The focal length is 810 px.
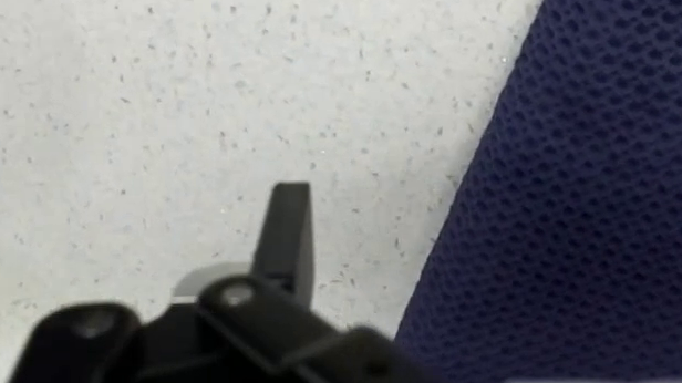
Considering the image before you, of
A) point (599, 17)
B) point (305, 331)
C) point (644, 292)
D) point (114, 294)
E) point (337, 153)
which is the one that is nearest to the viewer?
point (305, 331)

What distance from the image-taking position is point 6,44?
0.325 metres

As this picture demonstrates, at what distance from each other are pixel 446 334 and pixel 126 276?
14.4cm

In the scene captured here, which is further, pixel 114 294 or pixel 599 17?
pixel 114 294

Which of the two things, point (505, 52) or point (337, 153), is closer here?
point (505, 52)

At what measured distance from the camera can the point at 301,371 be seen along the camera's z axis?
0.314ft

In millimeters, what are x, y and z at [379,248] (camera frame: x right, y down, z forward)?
(14, 20, 295)

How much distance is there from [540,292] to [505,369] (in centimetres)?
3.1

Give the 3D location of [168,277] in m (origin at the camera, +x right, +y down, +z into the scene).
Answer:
(-0.070, 0.034, 0.337)

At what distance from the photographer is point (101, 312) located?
11.3 centimetres

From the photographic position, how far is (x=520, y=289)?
259 mm

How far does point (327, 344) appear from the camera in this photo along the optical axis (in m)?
0.100

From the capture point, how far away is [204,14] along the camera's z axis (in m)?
0.287

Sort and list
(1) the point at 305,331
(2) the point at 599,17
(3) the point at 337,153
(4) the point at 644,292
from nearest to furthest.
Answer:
(1) the point at 305,331 → (2) the point at 599,17 → (4) the point at 644,292 → (3) the point at 337,153

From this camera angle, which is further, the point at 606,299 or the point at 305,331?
the point at 606,299

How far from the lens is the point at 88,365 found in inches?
3.98

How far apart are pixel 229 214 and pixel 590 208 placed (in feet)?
0.454

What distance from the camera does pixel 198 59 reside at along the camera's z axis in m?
0.295

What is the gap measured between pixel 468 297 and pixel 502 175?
0.144 ft

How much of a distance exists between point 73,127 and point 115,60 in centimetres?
3.8

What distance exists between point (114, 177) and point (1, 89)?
60mm

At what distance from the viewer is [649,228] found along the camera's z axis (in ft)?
0.785

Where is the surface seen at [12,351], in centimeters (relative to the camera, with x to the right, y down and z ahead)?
(-15.1, 7.3, 38.8)
